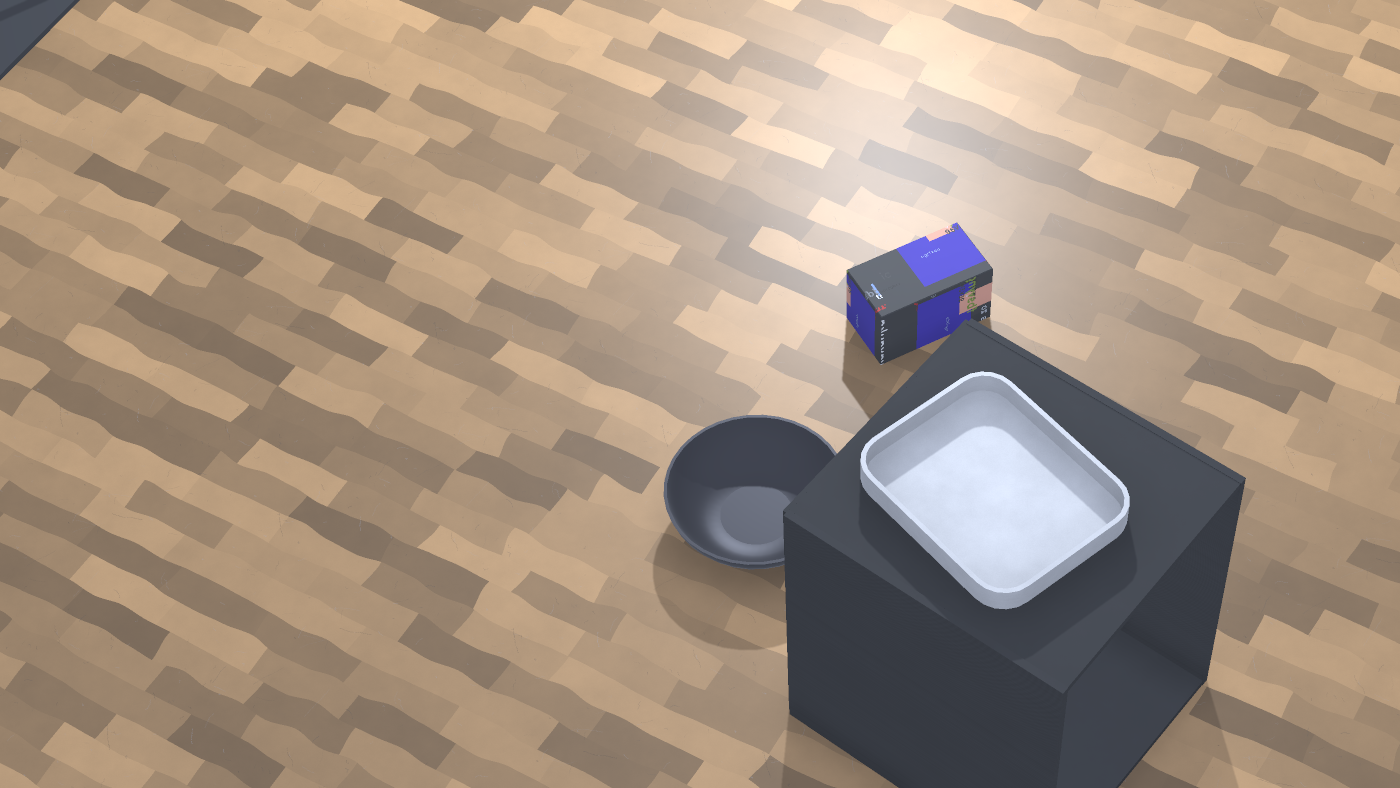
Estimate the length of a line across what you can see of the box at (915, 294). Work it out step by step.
Actual size: about 14.4 cm
Edges: (851, 322), (987, 263)
Size in pixels = sqrt((987 - 851)^2 + (322 - 263)^2) = 148 px
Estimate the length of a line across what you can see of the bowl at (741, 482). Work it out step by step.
Actual size: about 15.1 cm
Edges: (707, 556), (772, 416)
Size in pixels = sqrt((772 - 707)^2 + (556 - 416)^2) = 154 px
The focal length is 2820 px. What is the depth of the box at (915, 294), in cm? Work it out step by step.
Distance = focal length * actual size / size in pixels = 2820 * 14.4 / 148 = 274.4 cm
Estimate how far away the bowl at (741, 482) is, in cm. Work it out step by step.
Distance = focal length * actual size / size in pixels = 2820 * 15.1 / 154 = 276.5 cm
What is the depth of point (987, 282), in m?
2.72
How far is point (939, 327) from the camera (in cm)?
273.3
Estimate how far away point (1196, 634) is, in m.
2.45
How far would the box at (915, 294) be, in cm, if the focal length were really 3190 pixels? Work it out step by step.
Distance = focal length * actual size / size in pixels = 3190 * 14.4 / 148 = 310.4 cm
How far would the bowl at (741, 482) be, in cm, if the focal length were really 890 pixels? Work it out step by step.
Distance = focal length * actual size / size in pixels = 890 * 15.1 / 154 = 87.3 cm
